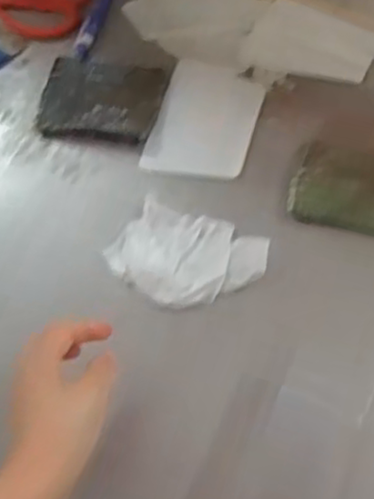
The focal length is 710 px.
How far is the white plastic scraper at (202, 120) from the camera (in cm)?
68.9
